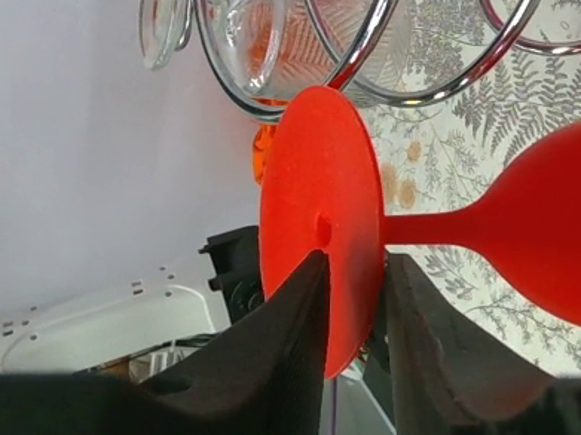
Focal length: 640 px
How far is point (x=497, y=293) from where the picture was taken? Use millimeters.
455 mm
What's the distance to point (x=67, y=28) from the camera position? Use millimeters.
751 mm
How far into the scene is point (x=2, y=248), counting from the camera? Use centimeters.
84.0 cm
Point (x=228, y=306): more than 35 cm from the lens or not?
yes
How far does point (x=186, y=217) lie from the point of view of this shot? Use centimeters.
90.1 cm
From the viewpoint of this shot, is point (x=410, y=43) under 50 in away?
yes
